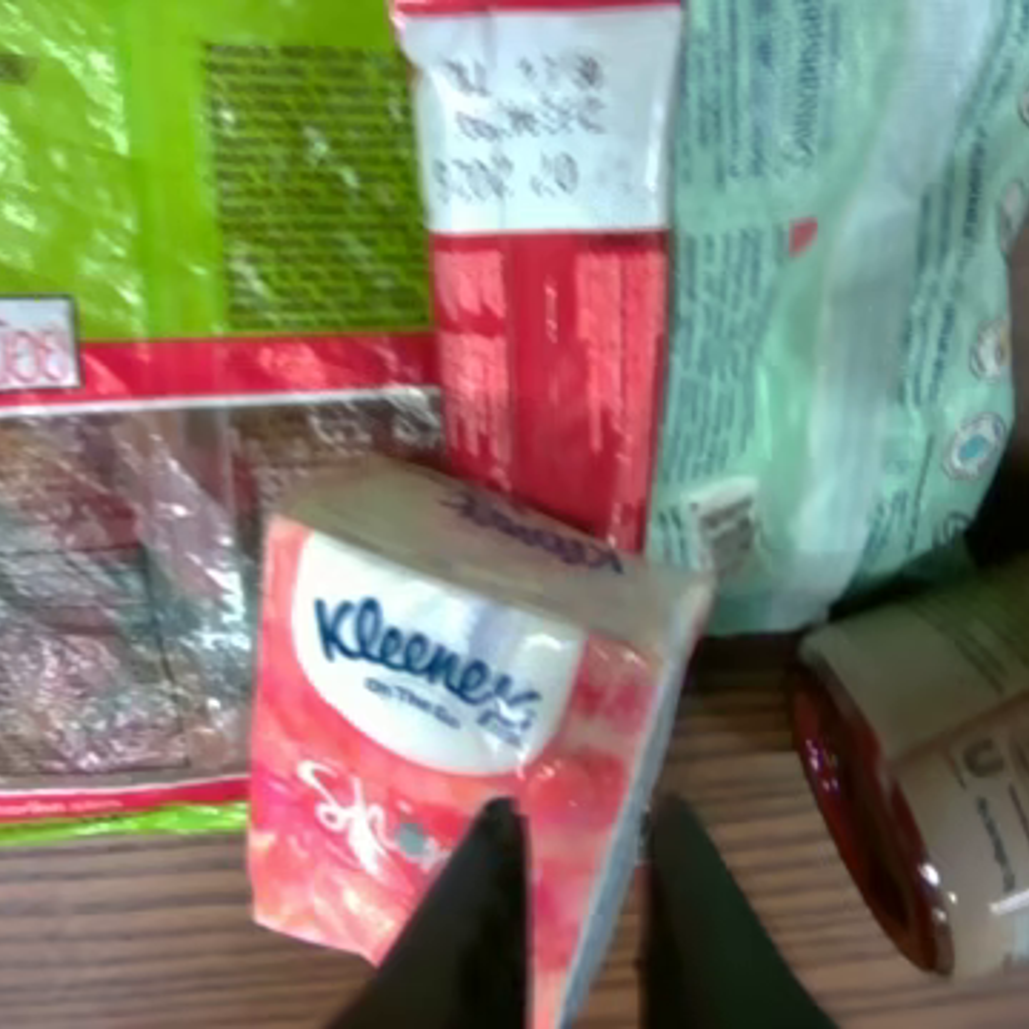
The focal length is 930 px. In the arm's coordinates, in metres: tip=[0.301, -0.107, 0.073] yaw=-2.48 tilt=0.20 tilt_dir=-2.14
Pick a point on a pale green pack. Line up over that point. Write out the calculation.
Pale green pack: at (870, 110)
Where the gripper would land: (557, 749)
Error right in the picture: about 0.047 m
Error up in the picture: about 0.071 m
Picture right, in the arm's axes = (cos(yaw), sin(yaw)) = (cos(-2.48), sin(-2.48)) = (-0.789, -0.614)
Picture up, in the arm's axes = (-sin(yaw), cos(yaw)) = (0.614, -0.789)
Move = error right * picture right + error up * picture up = 0.047 * (-0.789, -0.614) + 0.071 * (0.614, -0.789) = (0.007, -0.085) m
New position = tip + move = (0.301, -0.107) + (0.007, -0.085) = (0.308, -0.192) m
Length of the move = sqrt(0.007^2 + (-0.085)^2) = 0.085 m
Already lined up (within 0.02 m)? 0.085 >= 0.02, so no
